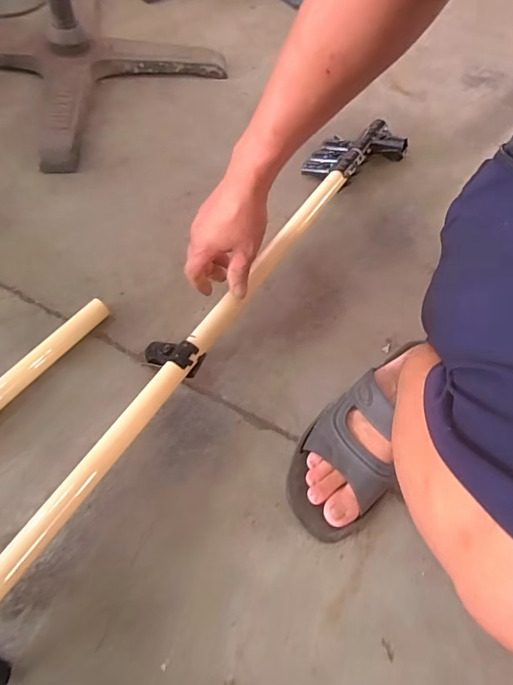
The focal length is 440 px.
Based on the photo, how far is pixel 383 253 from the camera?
0.671 meters

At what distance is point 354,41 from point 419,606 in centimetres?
52.9

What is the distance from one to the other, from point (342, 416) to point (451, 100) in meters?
0.729

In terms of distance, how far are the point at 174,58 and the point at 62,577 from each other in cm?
84.0

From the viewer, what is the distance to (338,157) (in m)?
0.722

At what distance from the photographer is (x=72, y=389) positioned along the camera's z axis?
1.785 ft

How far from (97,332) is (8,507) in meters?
0.224

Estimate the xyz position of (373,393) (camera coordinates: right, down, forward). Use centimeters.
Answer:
(13.4, 5.8, 50.7)

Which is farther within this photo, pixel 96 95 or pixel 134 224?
pixel 96 95

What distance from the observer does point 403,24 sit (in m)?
0.324

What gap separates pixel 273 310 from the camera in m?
0.615

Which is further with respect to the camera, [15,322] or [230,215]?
[15,322]

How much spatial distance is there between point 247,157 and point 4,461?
1.395 feet

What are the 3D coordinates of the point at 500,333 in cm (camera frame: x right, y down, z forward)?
(10.9, -0.4, 19.7)

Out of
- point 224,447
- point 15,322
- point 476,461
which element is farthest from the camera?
point 15,322

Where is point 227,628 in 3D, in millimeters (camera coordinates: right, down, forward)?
(-29, 284, 439)

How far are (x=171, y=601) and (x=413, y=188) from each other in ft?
2.280

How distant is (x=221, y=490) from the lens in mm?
498

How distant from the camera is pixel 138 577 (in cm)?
45.9

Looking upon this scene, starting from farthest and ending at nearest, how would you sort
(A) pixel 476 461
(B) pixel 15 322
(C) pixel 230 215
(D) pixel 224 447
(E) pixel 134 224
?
(E) pixel 134 224, (B) pixel 15 322, (D) pixel 224 447, (C) pixel 230 215, (A) pixel 476 461

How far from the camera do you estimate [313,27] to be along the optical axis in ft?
1.100

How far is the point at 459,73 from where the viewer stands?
932 mm

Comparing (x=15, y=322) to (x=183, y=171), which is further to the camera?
(x=183, y=171)
